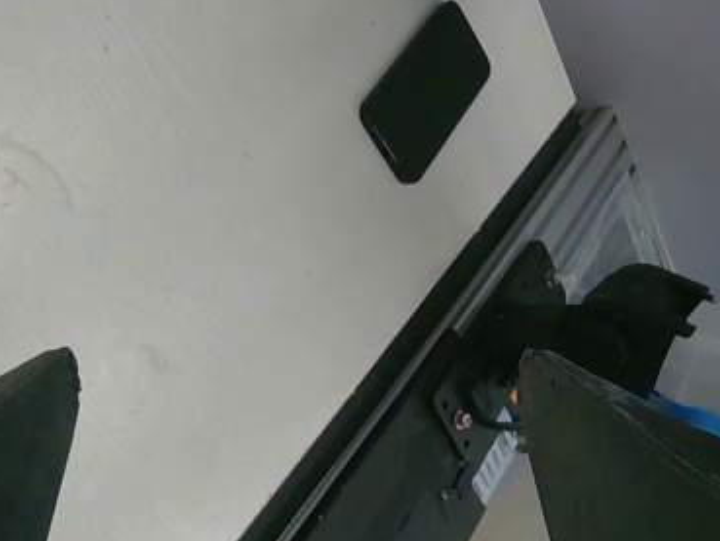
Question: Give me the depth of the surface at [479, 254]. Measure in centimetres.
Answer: 61.5 cm.

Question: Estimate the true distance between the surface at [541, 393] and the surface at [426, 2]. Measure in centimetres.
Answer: 49.1 cm.

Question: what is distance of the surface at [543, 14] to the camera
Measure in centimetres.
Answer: 75.8 cm.

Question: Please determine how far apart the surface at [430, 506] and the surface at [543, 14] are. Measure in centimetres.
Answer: 48.4 cm.

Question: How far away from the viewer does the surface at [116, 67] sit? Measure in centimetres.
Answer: 38.5 cm.

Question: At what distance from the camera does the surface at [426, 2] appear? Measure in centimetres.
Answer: 57.7 cm.

